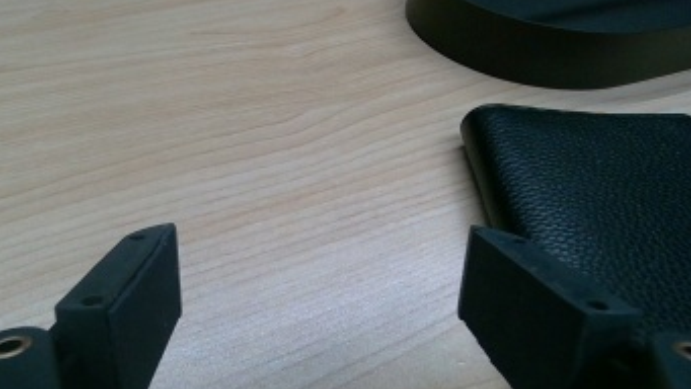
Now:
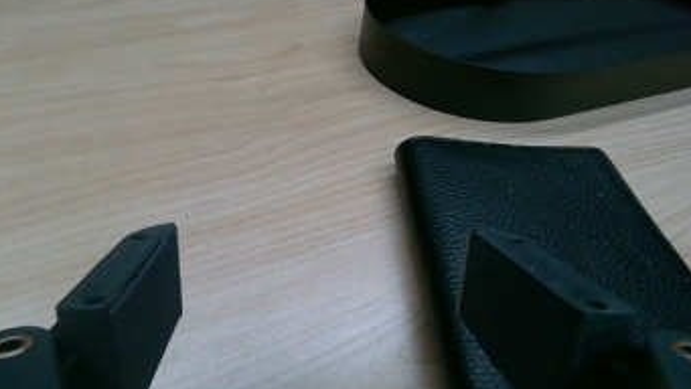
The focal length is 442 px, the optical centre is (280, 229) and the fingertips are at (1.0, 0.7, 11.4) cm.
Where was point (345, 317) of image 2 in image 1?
[423, 299]
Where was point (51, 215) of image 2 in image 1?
[97, 192]
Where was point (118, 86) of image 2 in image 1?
[154, 54]
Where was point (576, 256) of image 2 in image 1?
[683, 233]
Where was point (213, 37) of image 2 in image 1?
[250, 2]
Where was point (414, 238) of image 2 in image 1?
[493, 213]
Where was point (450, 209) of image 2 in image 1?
[535, 183]
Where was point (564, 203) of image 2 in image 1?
[659, 175]
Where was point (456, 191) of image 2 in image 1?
[539, 163]
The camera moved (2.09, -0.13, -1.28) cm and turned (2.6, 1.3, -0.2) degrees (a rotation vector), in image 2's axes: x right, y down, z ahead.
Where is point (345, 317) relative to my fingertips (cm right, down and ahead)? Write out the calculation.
Same point in image 1: (423, 299)
Lens distortion: small
Corrected for the turn = (423, 299) rotated by (-2.6, -1.3, 0.2) degrees = (413, 320)
Disparity in x = 413 - 345 = 68 px
Pixels from centre = 413 - 280 = 133 px
Depth = (focal length * move right - pixels from centre * move ahead) / disparity = (442 * 2.09 - 133 * (-1.28)) / 68 = (923.78 - (-170.24)) / 68 = 1094.02 / 68 = 16.1 cm
Right of the camera = (x - centre x) * depth / focal length = (345 - 280) * 16.1 / 442 = 2.4 cm
Down from the camera = (y - centre y) * depth / focal length = (317 - 229) * 16.1 / 442 = 3.2 cm
From the fingertips = (right, down, depth) - fingertips = (2.4, 3.2, 16.1) - (1.0, 0.7, 11.4) = (1.4, 2.5, 4.7) cm
Between the fingers? no
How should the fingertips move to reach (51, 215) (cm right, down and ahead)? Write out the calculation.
Same point in image 1: (97, 192)
Lens distortion: small
Corrected for the turn = (97, 192) rotated by (-2.6, -1.3, 0.2) degrees = (86, 211)
Disparity in x = 86 - 51 = 35 px
Pixels from centre = 86 - 280 = -194 px
Depth = (focal length * move right - pixels from centre * move ahead) / disparity = (442 * 2.09 - (-194) * (-1.28)) / 35 = (923.78 - 248.32) / 35 = 675.46 / 35 = 19.3 cm
Right of the camera = (x - centre x) * depth / focal length = (51 - 280) * 19.3 / 442 = -10.0 cm
Down from the camera = (y - centre y) * depth / focal length = (215 - 229) * 19.3 / 442 = -0.6 cm
From the fingertips = (right, down, depth) - fingertips = (-10.0, -0.6, 19.3) - (1.0, 0.7, 11.4) = (-11.0, -1.3, 7.9) cm
Between the fingers? no
